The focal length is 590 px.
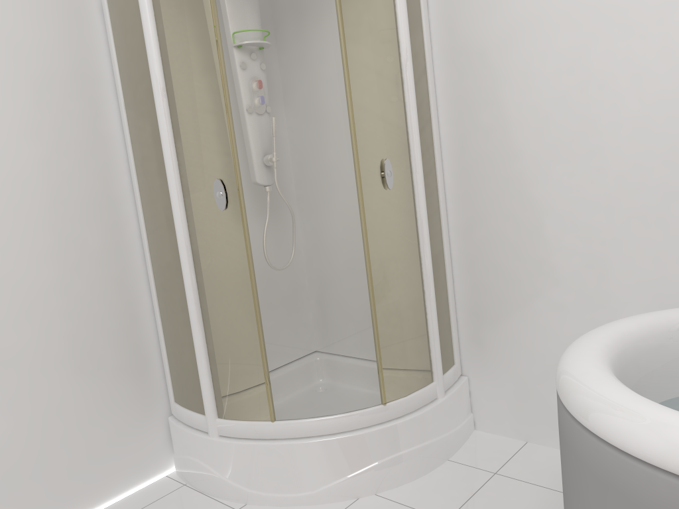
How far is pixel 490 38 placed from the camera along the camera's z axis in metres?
2.13

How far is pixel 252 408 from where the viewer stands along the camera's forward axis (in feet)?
6.88

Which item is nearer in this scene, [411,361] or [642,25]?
[642,25]

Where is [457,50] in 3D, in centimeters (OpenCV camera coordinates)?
(45, -77, 222)

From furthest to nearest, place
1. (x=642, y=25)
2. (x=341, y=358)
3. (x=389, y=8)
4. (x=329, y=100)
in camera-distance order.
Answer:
(x=341, y=358)
(x=329, y=100)
(x=389, y=8)
(x=642, y=25)

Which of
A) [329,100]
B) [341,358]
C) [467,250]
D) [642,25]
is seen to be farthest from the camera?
[341,358]

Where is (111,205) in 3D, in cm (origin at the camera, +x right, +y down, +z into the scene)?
(-87, -19, 225)

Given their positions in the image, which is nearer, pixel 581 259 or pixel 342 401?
pixel 581 259

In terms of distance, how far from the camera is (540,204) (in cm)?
212

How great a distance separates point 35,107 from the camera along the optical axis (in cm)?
204

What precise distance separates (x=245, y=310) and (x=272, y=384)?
32.4 inches

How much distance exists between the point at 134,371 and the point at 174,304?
0.36 m

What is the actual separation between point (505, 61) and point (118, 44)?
55.3 inches

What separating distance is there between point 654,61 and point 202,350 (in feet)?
5.78

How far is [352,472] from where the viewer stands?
6.82ft

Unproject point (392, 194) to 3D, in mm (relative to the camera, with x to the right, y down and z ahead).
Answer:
(189, -212, 2081)

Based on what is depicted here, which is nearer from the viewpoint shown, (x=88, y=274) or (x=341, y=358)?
(x=88, y=274)

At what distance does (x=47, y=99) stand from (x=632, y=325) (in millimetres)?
2021

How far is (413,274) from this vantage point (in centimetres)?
217

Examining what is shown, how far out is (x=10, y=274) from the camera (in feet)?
6.52

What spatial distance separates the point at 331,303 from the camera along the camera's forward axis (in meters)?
2.91

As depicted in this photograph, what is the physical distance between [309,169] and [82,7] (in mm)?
1158

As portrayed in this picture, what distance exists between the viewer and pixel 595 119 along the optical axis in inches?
76.5
